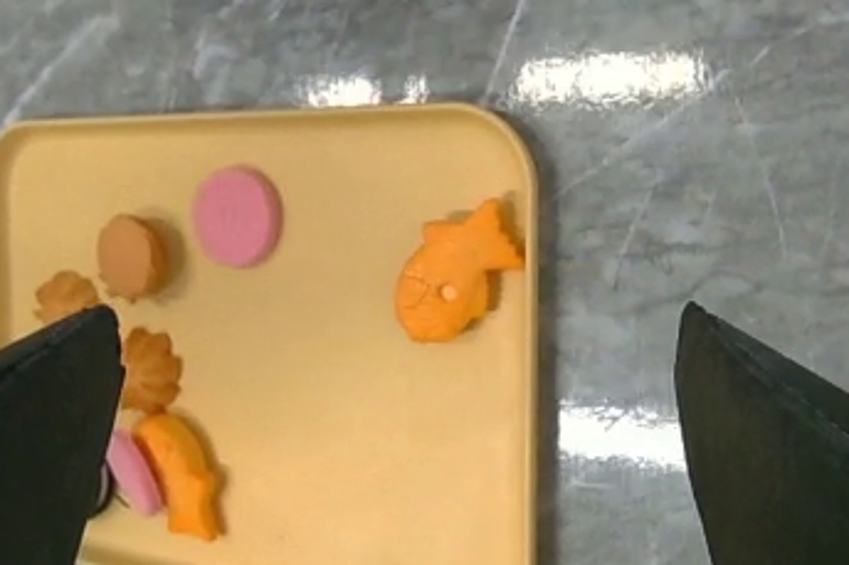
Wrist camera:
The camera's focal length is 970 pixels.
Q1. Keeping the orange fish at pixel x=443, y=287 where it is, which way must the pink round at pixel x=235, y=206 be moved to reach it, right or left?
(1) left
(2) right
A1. 2

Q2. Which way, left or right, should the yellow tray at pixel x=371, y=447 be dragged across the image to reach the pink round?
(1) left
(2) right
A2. 1

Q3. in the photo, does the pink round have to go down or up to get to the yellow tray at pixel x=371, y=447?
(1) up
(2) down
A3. 2

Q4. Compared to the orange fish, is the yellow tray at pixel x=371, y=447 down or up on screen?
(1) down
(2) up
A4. 1

